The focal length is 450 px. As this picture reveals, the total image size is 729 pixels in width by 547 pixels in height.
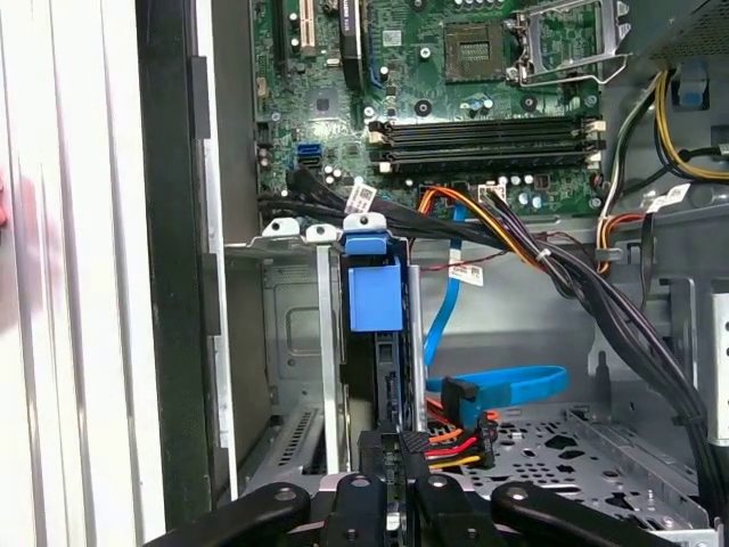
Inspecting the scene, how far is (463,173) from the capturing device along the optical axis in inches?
12.40

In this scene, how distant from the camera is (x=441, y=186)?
0.294m

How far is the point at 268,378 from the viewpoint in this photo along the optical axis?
0.337m

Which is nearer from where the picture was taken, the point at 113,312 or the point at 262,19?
the point at 262,19

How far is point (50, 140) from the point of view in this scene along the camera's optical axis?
0.349 metres

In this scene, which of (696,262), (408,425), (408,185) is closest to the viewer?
(408,425)

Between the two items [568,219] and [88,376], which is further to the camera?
[88,376]

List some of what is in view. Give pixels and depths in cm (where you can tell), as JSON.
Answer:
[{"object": "disk", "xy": [375, 291], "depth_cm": 18.4}, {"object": "blue cable", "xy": [513, 386]}]

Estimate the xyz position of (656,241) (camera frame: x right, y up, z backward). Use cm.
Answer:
(17.2, 2.2, -26.1)

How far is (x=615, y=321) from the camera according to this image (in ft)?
0.738

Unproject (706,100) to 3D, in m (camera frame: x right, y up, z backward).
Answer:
(0.251, 0.129, -0.325)

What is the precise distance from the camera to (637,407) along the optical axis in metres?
0.293

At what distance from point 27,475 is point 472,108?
17.31 inches

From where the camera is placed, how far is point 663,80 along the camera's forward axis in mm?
302

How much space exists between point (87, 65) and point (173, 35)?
241 millimetres

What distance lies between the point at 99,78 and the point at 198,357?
29.3cm

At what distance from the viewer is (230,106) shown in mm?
263

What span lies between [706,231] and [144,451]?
397 mm
